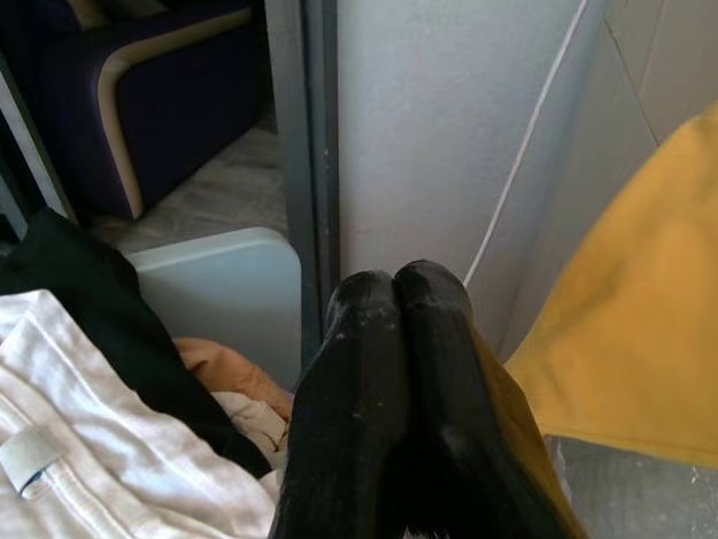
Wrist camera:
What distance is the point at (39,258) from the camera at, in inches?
13.0in
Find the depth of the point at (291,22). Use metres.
0.618m
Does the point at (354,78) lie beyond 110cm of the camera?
no
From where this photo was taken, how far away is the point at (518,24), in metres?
0.597m
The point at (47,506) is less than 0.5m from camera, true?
yes
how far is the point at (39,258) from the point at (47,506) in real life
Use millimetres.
181mm
